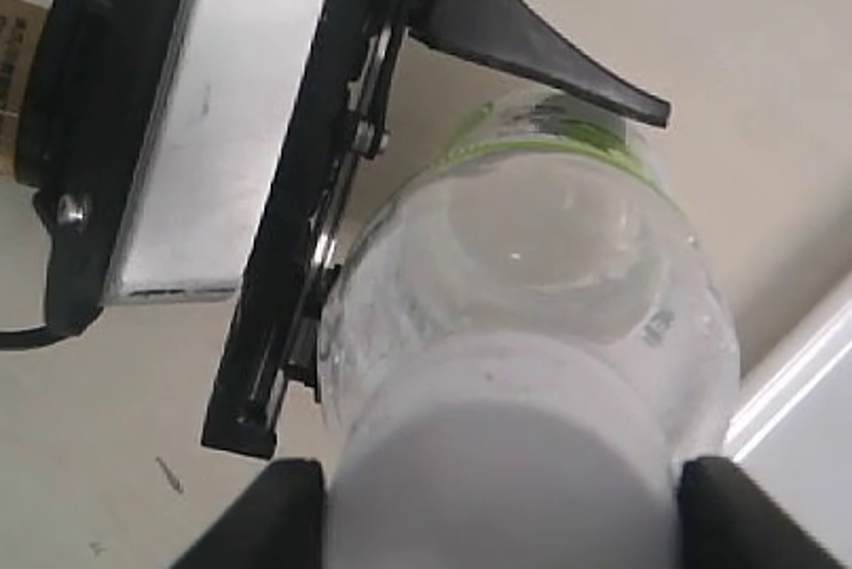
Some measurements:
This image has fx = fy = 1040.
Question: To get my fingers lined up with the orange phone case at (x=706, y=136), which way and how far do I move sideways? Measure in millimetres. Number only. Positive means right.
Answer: Orange phone case not visible

Question: By how much, and which way, is the bottle cap at (x=499, y=565) off to the side of the gripper? Measure in millimetres. Number only. Count right as positive.
Answer: -1

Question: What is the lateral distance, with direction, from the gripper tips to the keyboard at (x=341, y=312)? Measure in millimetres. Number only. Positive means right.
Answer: Keyboard not visible

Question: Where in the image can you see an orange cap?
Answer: Can't see any orange cap

